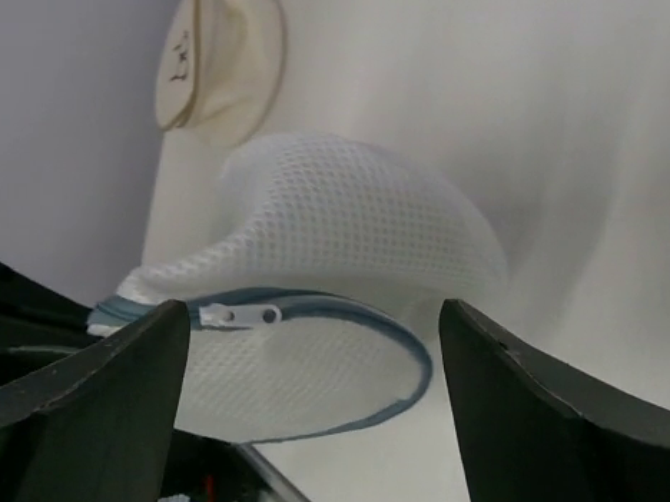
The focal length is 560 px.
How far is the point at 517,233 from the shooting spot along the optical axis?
0.32 metres

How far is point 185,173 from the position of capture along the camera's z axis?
2.083 ft

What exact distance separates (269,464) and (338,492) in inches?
3.46

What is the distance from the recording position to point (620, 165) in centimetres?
28.1

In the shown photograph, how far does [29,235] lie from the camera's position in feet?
2.27

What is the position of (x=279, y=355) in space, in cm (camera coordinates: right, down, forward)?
(-2.1, 4.0, 21.5)

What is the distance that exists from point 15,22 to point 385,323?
24.73 inches

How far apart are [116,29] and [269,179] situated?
1.983ft

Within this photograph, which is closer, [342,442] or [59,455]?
[59,455]

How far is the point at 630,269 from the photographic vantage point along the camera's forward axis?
27.5 centimetres

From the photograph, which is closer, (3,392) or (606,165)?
(3,392)

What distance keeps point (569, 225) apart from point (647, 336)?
0.07 m

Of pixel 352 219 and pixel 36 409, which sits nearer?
pixel 36 409

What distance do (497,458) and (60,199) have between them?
716 millimetres

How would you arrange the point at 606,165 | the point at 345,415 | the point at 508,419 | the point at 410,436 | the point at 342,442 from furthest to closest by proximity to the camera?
the point at 342,442, the point at 410,436, the point at 606,165, the point at 345,415, the point at 508,419

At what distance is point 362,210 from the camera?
0.20 meters

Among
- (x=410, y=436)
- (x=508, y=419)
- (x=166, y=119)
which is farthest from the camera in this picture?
(x=166, y=119)

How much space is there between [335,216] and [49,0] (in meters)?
0.62

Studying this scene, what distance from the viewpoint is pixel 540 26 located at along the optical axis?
31.8 centimetres

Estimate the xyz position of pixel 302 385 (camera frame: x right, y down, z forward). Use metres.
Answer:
(-0.013, 0.054, 0.226)

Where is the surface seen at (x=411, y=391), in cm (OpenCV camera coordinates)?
(3.3, 6.1, 24.8)

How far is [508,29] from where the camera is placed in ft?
1.09

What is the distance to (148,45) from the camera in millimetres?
717
